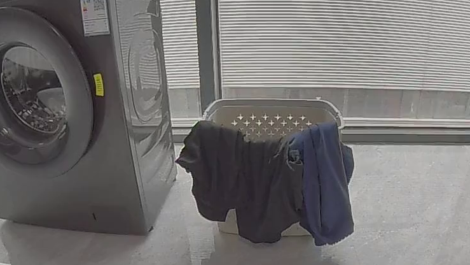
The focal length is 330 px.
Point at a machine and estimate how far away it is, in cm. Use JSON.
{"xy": [52, 29], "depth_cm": 67.4}
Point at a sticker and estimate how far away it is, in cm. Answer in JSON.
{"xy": [95, 16], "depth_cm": 68.9}
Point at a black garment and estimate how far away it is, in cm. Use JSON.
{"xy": [238, 172], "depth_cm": 81.4}
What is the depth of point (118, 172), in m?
0.87
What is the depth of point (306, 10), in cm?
139.3
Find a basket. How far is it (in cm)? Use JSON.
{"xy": [260, 118], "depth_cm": 105.4}
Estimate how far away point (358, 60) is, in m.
1.48
